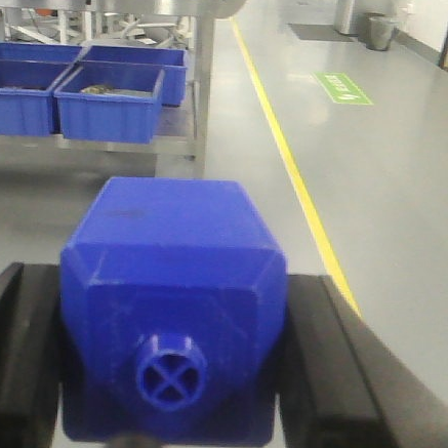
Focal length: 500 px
To fit around the squatter blue block at column 171, row 270, the fingers should spread 42 millimeters.
The squatter blue block at column 171, row 270 appears at a camera distance of 91 millimeters.
